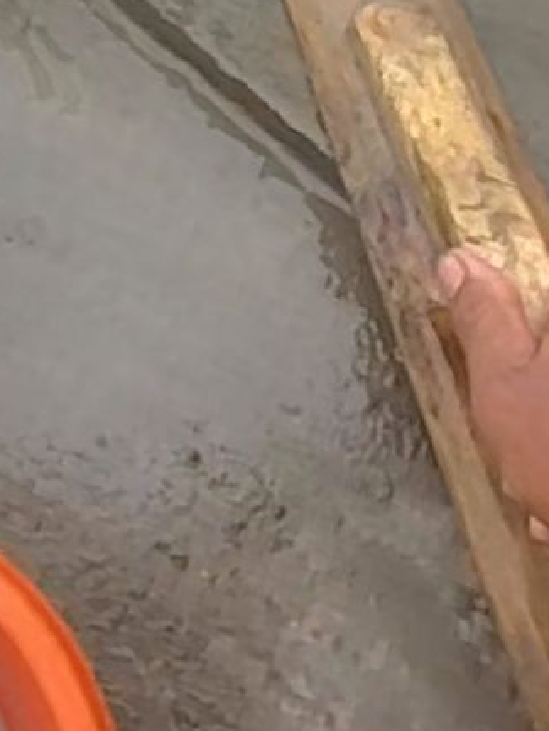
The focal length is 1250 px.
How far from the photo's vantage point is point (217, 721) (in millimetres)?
505

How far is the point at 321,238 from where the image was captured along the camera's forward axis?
20.75 inches

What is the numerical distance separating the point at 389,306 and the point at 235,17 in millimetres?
136

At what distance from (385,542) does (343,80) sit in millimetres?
187

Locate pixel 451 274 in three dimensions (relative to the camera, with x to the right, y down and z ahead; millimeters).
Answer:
(61, -32, 428)

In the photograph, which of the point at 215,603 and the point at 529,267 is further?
the point at 215,603

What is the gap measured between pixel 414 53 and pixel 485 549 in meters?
0.186

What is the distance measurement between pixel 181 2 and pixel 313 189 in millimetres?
96

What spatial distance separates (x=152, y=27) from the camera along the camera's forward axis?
0.520m

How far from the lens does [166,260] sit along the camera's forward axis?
20.78 inches

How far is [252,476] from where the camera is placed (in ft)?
1.695

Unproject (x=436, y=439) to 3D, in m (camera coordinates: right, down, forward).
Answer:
(0.060, 0.027, 0.472)

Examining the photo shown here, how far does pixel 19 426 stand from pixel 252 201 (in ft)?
0.444

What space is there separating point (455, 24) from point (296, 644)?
0.254 meters

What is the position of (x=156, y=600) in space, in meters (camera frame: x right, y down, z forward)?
(-0.047, 0.093, 0.509)

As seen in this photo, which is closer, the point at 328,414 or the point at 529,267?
the point at 529,267

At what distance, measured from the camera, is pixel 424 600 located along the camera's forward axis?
51.4 centimetres

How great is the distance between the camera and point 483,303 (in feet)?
1.352

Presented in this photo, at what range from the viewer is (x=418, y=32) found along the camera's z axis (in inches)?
18.46

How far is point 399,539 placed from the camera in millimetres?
516
